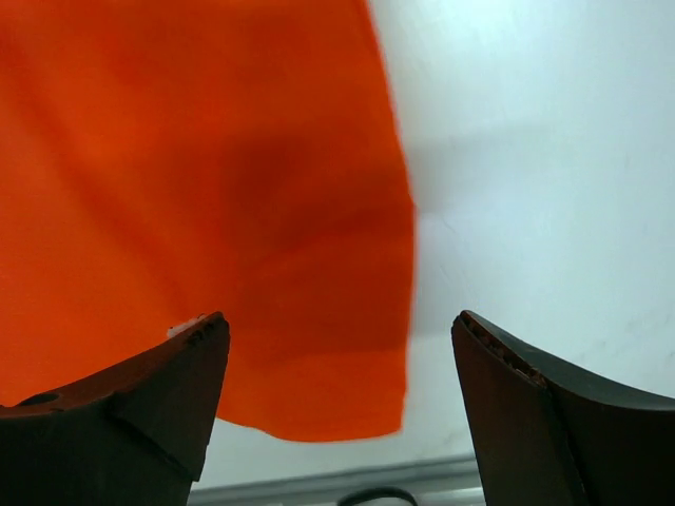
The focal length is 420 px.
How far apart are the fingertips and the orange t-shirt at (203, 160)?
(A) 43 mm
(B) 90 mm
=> (B)
